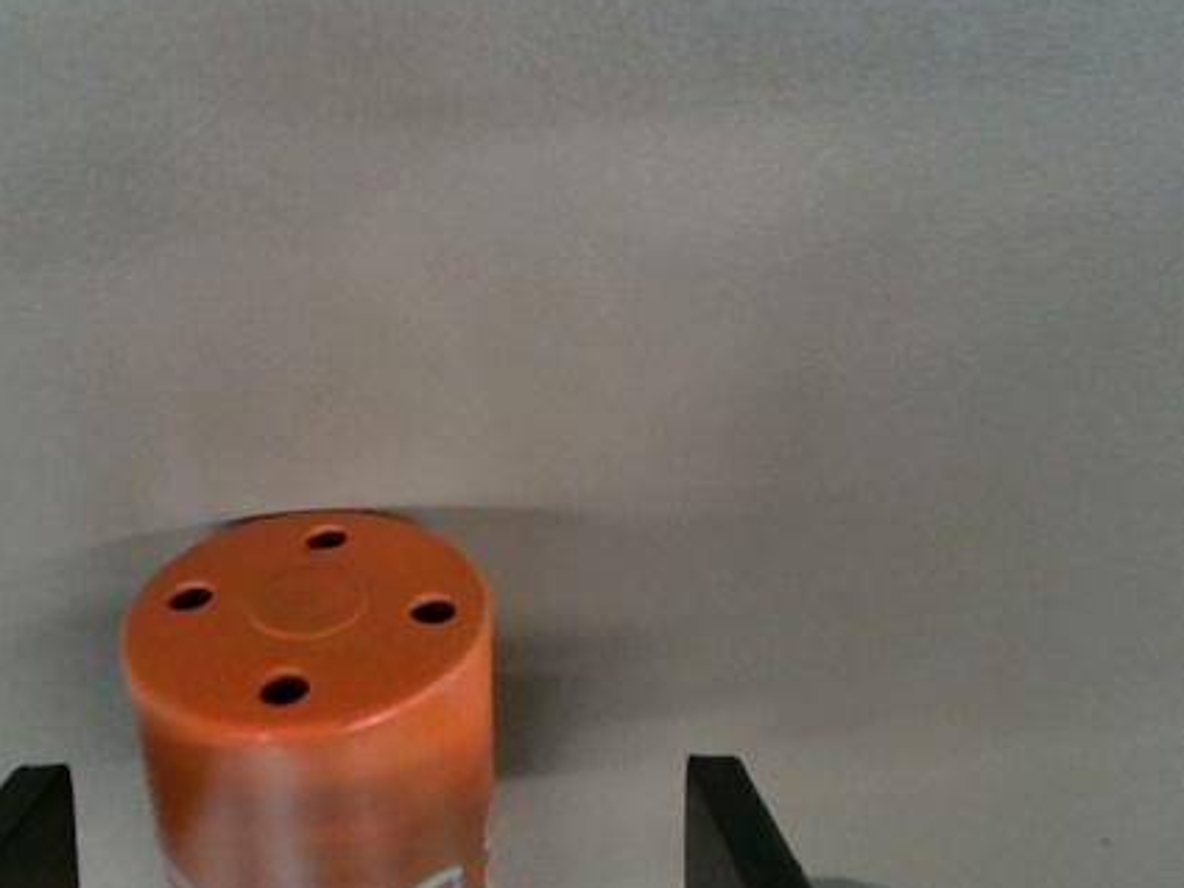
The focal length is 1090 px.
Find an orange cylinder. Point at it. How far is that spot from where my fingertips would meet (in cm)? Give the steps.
Where the fingertips would meet: at (385, 790), depth: about 16.4 cm
Orange cylinder: at (311, 649), depth: about 12.4 cm
Ahead = object depth - fingertip depth = 12.4 - 16.4 = -4.0 cm
Right of the fingertips: about -0.6 cm
Down from the fingertips: about -3.2 cm
Distance = sqrt(ahead^2 + right^2 + down^2) = sqrt((-4.0)^2 + (-0.6)^2 + (-3.2)^2) = 5.2 cm
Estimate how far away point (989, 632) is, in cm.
16.7
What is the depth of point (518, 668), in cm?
16.3
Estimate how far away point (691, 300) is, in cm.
14.0
